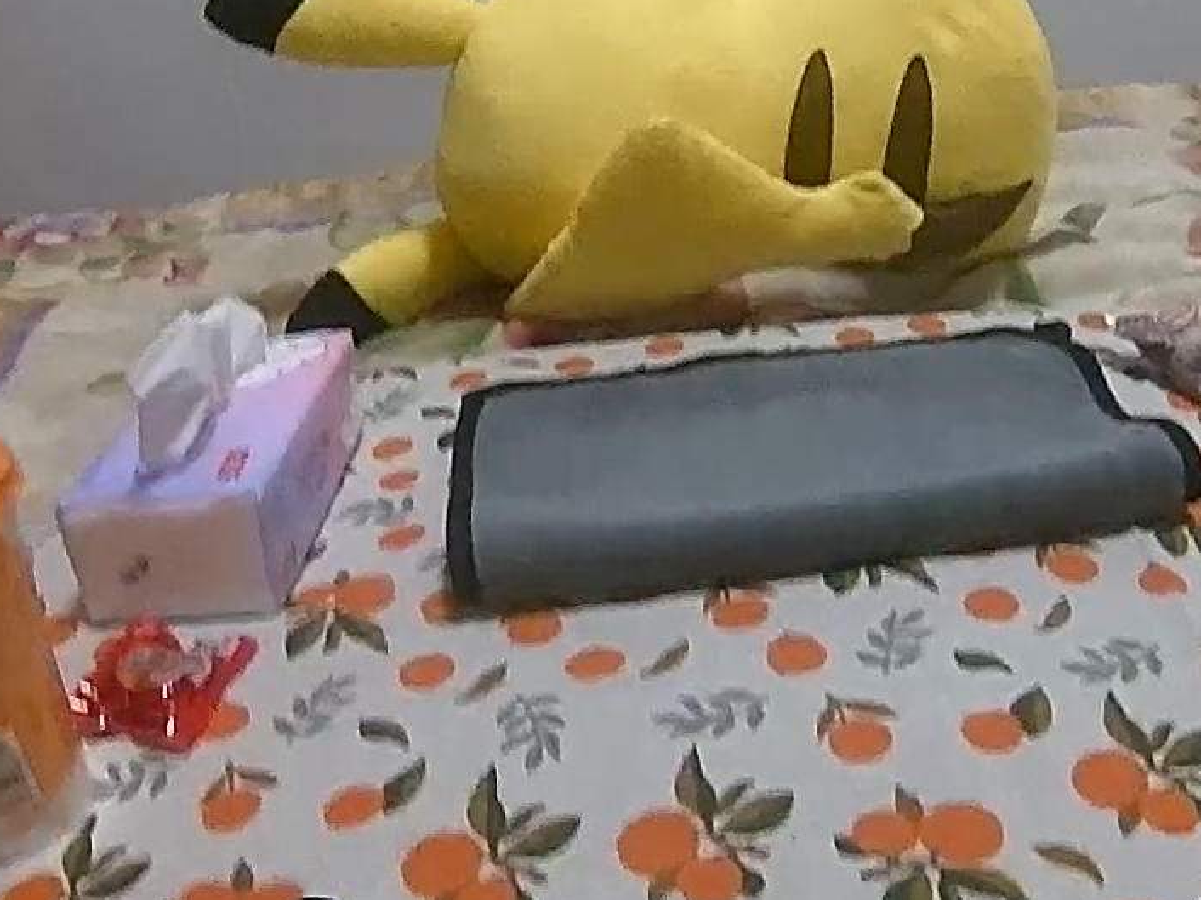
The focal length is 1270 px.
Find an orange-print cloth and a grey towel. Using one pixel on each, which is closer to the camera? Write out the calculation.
Orange-print cloth: pixel (827, 878), depth ≈ 35.9 cm
Grey towel: pixel (742, 463), depth ≈ 52.8 cm
Comparison: 35.9 < 52.8
Answer: orange-print cloth
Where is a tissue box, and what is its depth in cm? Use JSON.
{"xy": [213, 533], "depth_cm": 45.3}
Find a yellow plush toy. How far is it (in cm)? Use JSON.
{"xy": [665, 118], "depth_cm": 61.9}
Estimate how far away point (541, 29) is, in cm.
67.8
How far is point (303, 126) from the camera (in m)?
1.66
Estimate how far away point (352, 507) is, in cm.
54.5
